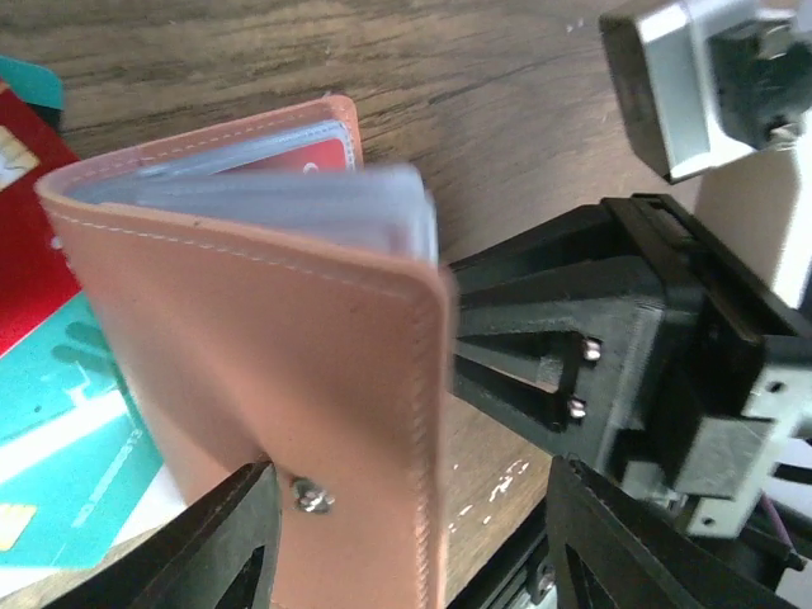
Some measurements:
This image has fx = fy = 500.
Q1. To center the gripper on the red card at x=19, y=254, go left or right?
1) left 2) right
A1. 1

Q2. Is the teal card at x=64, y=432 leftward or rightward of the gripper?
1) right 2) left
A2. 2

Q3. How far left or right should I steer the arm to line up with the raised cover at x=254, y=330?
1) left 25 mm 2) right 25 mm
A3. 1

Q4. Along the gripper's forward direction, how far do the fingertips have left to the teal card at x=64, y=432?
A4. 17 mm

